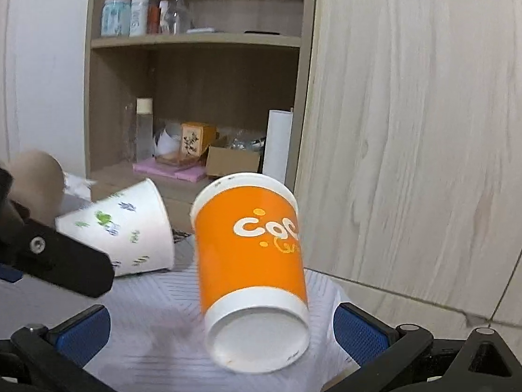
I need the width of the orange cup at column 253, row 264. In cm, please. Answer: 6.6 centimeters.
Which of the orange cup at column 253, row 264 and the wooden cabinet doors at column 436, row 138 is at the front, depth-wise? Answer: The orange cup.
How far back from the lens is the open shelf at column 197, row 40 (cm)? Answer: 56.4 centimeters.
